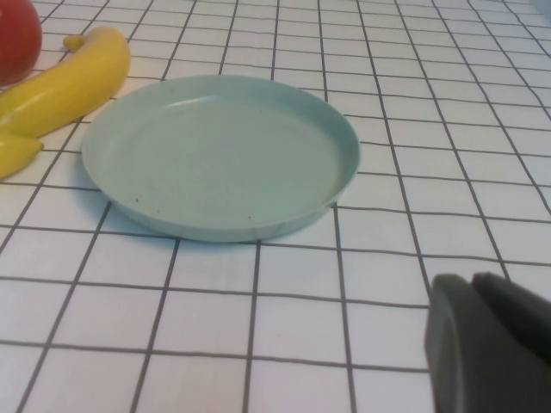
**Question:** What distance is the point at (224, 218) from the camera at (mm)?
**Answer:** 330 millimetres

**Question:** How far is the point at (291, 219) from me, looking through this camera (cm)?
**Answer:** 31.2 centimetres

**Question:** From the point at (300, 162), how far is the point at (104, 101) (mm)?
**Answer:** 169 millimetres

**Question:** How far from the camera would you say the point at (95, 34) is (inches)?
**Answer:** 17.3 inches

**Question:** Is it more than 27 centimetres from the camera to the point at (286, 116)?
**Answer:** yep

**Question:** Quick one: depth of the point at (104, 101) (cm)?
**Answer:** 42.2 centimetres

